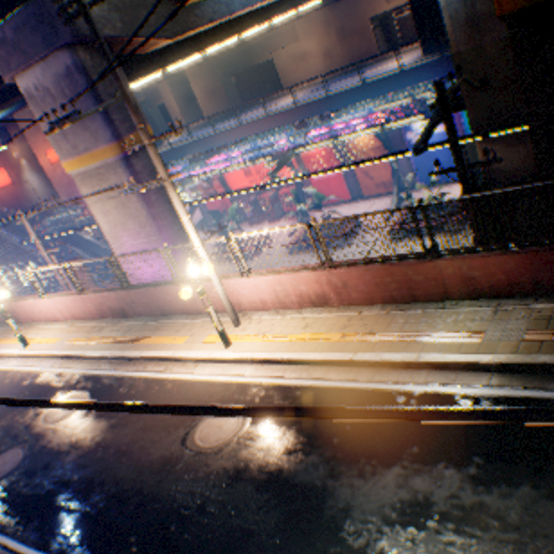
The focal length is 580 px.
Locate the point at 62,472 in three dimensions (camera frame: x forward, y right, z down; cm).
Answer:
(1233, -476, 433)

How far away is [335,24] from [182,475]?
53322 millimetres

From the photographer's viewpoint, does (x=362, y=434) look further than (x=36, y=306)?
No

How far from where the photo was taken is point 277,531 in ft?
27.9

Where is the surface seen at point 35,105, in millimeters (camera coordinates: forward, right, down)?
(17965, -7530, -5284)

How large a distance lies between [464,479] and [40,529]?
800cm

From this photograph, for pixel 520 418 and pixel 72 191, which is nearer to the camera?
pixel 520 418

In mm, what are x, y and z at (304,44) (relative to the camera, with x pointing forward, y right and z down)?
(58366, 2658, -22808)

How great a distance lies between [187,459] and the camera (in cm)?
1099

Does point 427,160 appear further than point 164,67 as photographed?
Yes

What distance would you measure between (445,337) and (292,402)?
3.21 metres

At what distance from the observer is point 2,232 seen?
4925cm

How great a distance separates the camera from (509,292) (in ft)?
36.8

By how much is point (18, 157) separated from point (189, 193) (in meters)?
15.8

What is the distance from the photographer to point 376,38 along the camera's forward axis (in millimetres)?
55209

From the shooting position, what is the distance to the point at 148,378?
1478 centimetres

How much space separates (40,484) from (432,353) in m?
8.78

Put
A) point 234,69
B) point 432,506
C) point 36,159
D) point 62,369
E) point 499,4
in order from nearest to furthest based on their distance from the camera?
point 432,506, point 499,4, point 62,369, point 36,159, point 234,69

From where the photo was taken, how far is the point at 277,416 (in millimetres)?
1886

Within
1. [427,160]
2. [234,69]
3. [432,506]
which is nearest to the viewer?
[432,506]

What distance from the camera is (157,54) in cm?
1961

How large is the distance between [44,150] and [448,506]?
48.7 m

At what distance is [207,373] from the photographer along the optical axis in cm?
1378
